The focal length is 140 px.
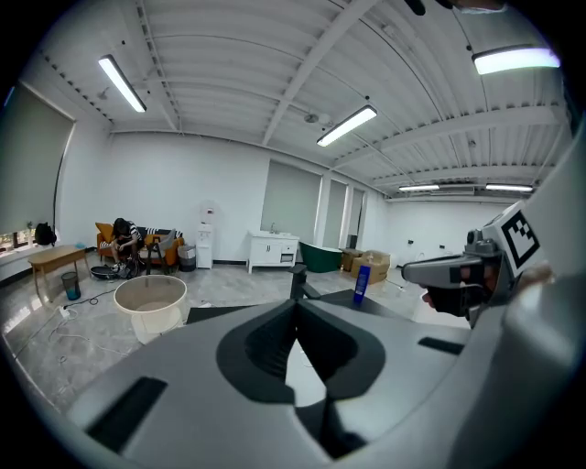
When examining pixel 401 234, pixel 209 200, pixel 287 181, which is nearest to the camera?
pixel 209 200

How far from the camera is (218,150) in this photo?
2429mm

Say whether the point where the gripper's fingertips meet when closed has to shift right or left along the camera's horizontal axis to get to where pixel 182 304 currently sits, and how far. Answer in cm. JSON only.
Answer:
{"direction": "left", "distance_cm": 87.5}

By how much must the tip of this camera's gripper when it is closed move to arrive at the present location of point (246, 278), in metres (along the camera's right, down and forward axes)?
(-0.850, 0.733, 2.253)

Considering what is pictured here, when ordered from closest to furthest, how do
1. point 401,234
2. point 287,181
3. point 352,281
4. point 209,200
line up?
point 209,200
point 352,281
point 287,181
point 401,234

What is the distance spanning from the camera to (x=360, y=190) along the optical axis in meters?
4.387

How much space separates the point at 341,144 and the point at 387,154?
3.437 ft

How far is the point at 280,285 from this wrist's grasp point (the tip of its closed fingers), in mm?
2361

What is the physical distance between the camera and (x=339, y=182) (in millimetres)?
3935

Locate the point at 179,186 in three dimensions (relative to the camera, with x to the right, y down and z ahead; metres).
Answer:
(-2.272, -0.957, 2.205)

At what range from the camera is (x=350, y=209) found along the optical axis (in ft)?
13.543

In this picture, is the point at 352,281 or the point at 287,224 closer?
the point at 352,281

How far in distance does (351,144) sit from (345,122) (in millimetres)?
1134

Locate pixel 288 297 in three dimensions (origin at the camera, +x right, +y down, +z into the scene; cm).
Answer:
(-6.9, 93.6, 195.2)

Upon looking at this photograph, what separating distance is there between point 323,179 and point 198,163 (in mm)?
3081

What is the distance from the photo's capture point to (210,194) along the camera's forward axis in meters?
2.512

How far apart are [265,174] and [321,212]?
69.41 inches

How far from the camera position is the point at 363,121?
1.342 m

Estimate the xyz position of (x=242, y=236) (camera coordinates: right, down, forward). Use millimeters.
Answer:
(-1118, 50, 2909)

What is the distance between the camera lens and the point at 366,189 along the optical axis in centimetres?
432.2

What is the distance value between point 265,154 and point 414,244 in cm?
551.4

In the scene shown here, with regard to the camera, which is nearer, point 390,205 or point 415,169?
point 415,169

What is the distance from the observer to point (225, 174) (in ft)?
8.474

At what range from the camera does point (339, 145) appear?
2547mm

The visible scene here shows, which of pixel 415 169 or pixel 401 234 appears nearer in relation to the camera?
pixel 415 169

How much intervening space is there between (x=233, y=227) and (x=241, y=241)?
339 millimetres

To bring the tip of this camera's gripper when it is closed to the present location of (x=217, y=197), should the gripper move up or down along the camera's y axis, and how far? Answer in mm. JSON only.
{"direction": "up", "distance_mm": 817}
